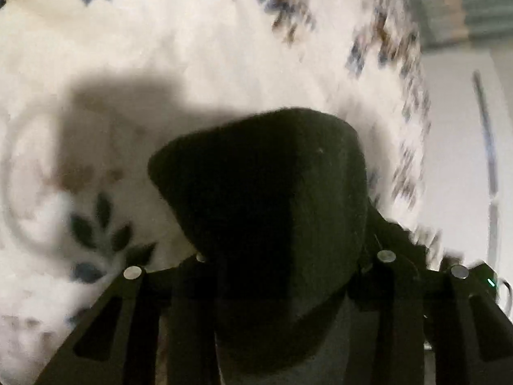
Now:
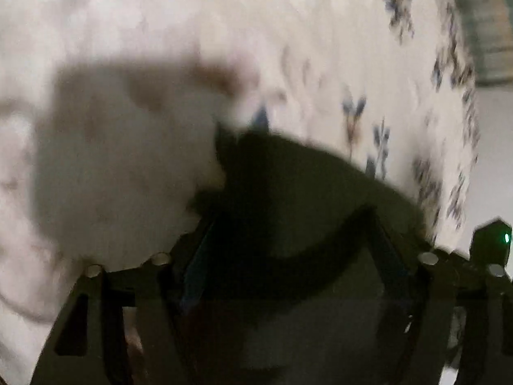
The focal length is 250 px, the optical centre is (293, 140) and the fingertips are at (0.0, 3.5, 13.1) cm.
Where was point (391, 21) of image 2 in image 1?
[273, 24]
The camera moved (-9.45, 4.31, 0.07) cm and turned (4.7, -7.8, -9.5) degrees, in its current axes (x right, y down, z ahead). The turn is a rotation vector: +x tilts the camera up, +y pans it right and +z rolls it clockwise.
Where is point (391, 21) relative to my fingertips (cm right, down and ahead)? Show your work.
Same point in image 1: (273, 24)
Lens distortion: too large to triangulate
Depth by eye ≈ 27.5 cm
Right of the camera ≈ 12.3 cm
Down from the camera ≈ -15.0 cm
Offset = (right, down, depth) − fingertips = (12.3, -15.0, 27.5) − (0.0, 3.5, 13.1) = (12.3, -18.5, 14.4) cm
If I closed now, would that point be between the fingertips? no
